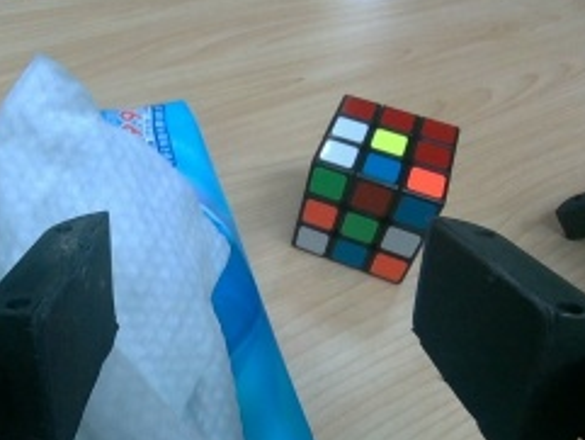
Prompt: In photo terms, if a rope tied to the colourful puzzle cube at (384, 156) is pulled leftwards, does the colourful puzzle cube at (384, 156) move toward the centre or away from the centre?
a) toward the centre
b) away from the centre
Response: a

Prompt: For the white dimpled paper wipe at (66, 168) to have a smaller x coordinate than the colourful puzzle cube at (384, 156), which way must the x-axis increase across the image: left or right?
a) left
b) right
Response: b

